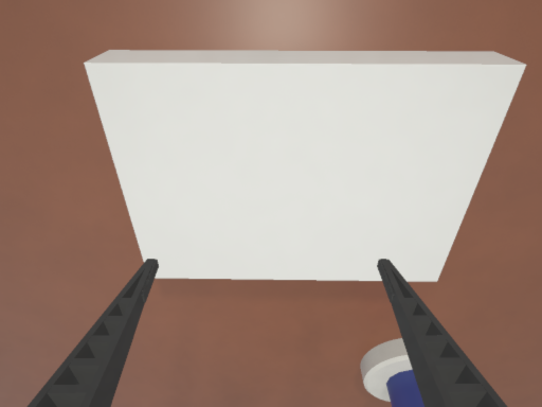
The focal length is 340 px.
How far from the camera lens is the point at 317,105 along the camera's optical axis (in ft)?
0.546

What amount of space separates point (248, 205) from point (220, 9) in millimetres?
104

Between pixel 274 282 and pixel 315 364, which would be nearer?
pixel 274 282

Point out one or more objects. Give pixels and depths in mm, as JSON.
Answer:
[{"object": "box", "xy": [300, 156], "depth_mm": 183}]

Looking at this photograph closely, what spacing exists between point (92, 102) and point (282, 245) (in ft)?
0.468

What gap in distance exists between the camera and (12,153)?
218 millimetres

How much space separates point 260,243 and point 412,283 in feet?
0.477

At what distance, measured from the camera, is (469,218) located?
243 millimetres

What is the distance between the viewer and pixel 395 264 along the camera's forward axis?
22.8 centimetres

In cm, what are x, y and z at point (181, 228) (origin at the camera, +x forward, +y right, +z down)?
(21.3, -5.6, 1.6)

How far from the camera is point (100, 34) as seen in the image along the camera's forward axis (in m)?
0.177

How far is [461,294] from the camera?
0.949 feet

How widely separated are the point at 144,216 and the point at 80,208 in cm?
6.8

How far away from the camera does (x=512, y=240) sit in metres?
0.254

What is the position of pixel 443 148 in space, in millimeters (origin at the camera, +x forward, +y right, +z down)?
(179, 91, -29)

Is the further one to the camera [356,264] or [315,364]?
[315,364]

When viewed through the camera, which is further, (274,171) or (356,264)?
(356,264)

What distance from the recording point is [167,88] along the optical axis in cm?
16.3
